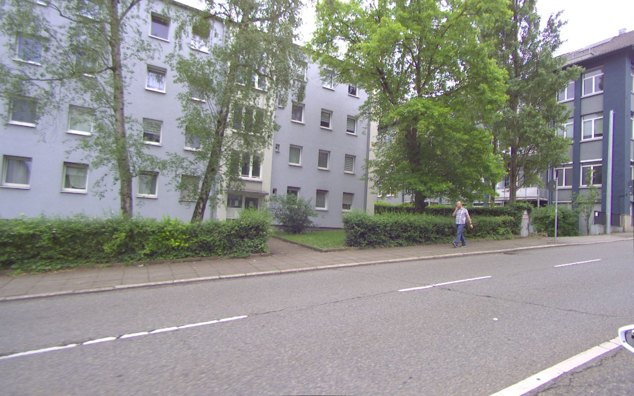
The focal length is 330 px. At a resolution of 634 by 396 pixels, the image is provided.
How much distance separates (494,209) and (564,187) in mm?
14660

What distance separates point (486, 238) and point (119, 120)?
1633 centimetres

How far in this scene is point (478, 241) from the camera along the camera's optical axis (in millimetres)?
15055

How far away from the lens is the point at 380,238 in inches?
516

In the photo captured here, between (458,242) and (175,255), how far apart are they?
36.1 feet

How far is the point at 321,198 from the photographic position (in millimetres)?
23300

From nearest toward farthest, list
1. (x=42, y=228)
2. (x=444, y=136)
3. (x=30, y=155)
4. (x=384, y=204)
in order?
(x=42, y=228) → (x=444, y=136) → (x=30, y=155) → (x=384, y=204)

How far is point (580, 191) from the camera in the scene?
24.9 m

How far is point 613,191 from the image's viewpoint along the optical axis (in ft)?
83.6

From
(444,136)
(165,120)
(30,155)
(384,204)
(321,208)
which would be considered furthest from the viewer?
(384,204)

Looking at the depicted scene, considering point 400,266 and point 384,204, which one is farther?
point 384,204

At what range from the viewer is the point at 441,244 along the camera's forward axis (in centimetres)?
1359

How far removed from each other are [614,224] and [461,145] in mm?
18806

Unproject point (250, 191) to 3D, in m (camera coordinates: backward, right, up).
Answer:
(-19.14, -4.06, 0.53)

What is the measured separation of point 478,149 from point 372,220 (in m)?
6.30

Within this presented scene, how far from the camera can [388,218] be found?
12936 millimetres

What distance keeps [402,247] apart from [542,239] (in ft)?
29.5

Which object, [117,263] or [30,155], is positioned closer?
[117,263]

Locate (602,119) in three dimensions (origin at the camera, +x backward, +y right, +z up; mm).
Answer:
(-26299, 22912, 6309)

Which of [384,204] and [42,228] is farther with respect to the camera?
[384,204]

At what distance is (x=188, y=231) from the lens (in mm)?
9416

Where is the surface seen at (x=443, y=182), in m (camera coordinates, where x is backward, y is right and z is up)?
(-14.61, 5.56, 0.76)

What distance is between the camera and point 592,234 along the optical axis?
20.4m
